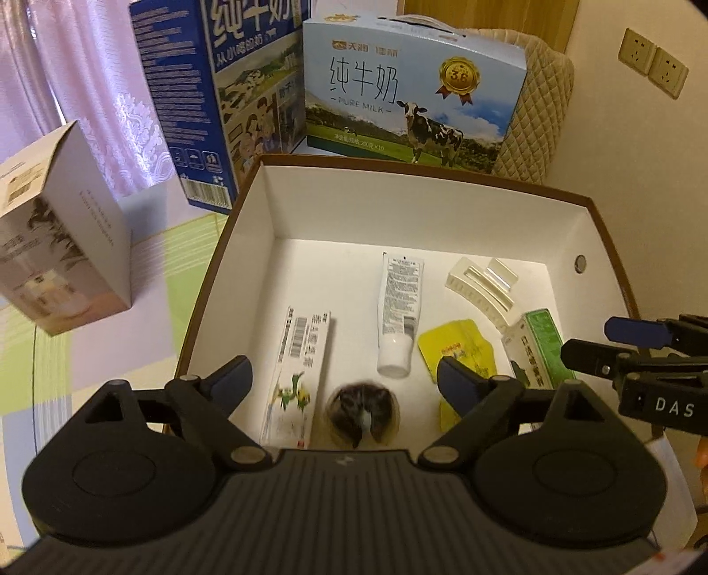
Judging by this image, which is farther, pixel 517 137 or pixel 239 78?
pixel 517 137

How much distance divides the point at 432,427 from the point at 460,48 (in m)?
0.38

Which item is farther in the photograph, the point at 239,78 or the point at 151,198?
the point at 151,198

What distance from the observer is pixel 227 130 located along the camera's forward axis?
0.29 meters

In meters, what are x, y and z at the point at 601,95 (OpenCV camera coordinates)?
(0.599, -0.436, 0.503)

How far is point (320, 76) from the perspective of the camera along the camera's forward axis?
37.1 cm

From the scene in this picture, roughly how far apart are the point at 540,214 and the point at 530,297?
0.10m

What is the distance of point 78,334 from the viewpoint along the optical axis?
0.28m

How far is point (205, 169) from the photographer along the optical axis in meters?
0.33

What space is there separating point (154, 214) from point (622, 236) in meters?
0.97

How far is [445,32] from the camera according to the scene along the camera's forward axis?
30.1cm

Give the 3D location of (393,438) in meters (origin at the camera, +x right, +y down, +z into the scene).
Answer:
(0.038, 0.128, 0.244)

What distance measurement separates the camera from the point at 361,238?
359mm

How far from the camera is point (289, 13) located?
0.29 meters

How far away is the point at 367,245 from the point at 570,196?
229 mm

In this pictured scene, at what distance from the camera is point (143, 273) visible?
1.107 ft

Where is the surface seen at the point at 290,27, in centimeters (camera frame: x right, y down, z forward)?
(-6.8, -30.8, 31.0)

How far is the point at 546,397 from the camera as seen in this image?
0.08 meters

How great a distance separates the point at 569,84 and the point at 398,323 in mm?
756

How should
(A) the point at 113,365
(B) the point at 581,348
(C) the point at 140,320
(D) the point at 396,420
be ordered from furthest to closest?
(C) the point at 140,320
(A) the point at 113,365
(D) the point at 396,420
(B) the point at 581,348

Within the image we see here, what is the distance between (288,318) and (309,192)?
0.399 feet

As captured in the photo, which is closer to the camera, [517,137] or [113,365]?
[113,365]

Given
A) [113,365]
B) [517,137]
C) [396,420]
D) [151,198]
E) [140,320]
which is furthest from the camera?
[517,137]
